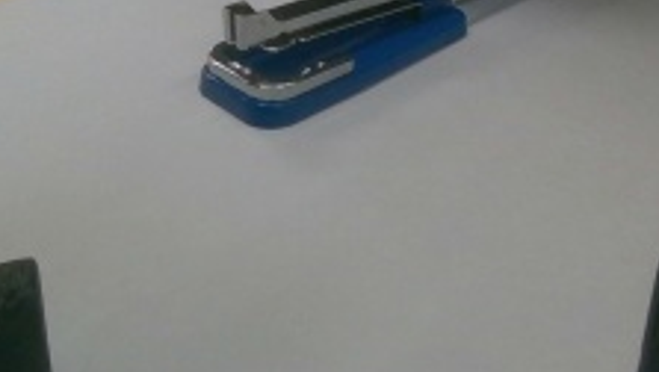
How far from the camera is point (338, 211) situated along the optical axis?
226mm

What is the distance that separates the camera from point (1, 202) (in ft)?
0.747

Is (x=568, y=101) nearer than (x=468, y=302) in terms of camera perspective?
No

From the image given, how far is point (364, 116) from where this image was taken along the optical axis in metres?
0.275

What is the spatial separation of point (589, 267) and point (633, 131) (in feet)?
0.285

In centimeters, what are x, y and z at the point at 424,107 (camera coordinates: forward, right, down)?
(28.1, 3.9, -3.3)

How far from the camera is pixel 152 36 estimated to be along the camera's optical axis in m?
0.336

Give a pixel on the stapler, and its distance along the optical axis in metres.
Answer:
[347, 45], 0.292 metres

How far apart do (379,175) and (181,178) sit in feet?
0.243

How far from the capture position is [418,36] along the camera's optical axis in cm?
31.3

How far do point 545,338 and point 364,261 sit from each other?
5.8cm

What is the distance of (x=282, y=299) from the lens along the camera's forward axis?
19.2cm

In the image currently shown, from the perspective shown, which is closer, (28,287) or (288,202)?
(28,287)

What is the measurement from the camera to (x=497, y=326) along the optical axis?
18.6 cm

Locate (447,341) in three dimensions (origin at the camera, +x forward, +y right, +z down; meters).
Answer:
(0.182, 0.033, 0.044)

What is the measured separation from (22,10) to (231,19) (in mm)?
173

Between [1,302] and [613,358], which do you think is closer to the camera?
[1,302]

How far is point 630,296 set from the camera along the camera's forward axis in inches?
7.76
